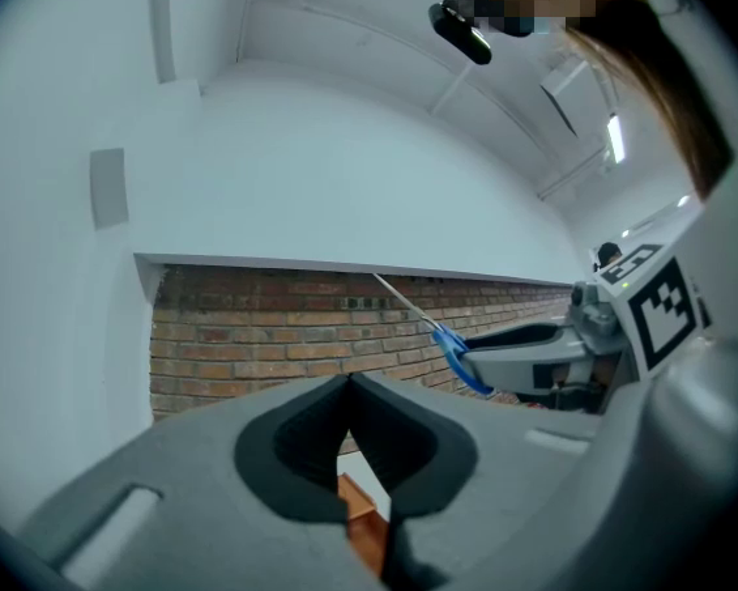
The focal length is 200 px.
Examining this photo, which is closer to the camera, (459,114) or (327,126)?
(327,126)

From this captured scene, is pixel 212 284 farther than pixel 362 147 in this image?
No

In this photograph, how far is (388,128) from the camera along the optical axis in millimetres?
1038

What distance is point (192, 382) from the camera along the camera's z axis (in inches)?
18.13

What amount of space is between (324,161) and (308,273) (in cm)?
49.4

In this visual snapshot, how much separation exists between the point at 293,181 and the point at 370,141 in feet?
1.896

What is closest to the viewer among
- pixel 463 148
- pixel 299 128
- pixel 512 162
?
pixel 299 128

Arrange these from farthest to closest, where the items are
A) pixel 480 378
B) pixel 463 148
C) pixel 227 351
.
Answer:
pixel 463 148 > pixel 227 351 > pixel 480 378

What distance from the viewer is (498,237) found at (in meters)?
1.232

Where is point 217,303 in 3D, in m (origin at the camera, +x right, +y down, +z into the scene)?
(-0.508, 0.036, 0.555)

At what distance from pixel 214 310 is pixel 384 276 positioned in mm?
687

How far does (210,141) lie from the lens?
1.647ft

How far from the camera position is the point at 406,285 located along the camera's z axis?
0.924m

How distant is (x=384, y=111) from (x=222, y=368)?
1.796 metres

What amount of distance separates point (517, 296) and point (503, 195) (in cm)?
97.7

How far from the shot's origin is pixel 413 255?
793 millimetres

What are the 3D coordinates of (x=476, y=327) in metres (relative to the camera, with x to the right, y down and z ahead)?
(0.620, 0.190, 1.082)

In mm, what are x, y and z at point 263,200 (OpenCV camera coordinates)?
(-352, -317, 560)

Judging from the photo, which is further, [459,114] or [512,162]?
[512,162]

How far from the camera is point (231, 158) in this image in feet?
1.749

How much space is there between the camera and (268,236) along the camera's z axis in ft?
1.789

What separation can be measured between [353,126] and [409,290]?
97.4 cm

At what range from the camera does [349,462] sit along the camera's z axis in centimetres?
60.1
